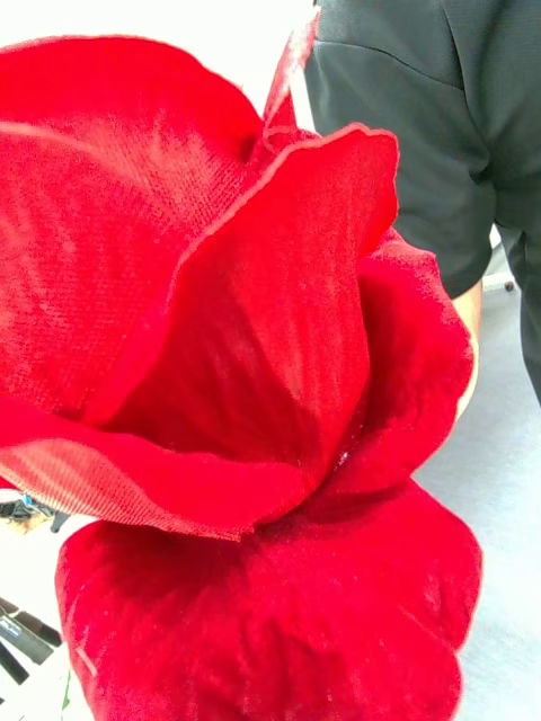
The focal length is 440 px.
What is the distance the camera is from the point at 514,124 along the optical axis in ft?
0.966

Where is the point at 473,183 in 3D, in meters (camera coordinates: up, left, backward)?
(0.138, -0.162, -0.339)

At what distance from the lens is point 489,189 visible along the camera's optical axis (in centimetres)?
34.8

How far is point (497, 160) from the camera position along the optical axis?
12.77 inches

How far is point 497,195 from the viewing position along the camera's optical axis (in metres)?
0.357

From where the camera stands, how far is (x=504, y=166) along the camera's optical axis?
32.5cm

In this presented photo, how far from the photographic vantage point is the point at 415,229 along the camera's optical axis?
0.365 meters

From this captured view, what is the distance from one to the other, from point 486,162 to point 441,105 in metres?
0.057

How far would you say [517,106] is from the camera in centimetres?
28.6

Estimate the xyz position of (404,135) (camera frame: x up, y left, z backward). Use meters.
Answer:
(0.167, -0.103, -0.323)

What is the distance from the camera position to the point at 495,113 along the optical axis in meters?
0.293

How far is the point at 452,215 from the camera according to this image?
353 millimetres

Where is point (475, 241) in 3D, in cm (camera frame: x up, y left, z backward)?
(10.2, -17.8, -37.3)
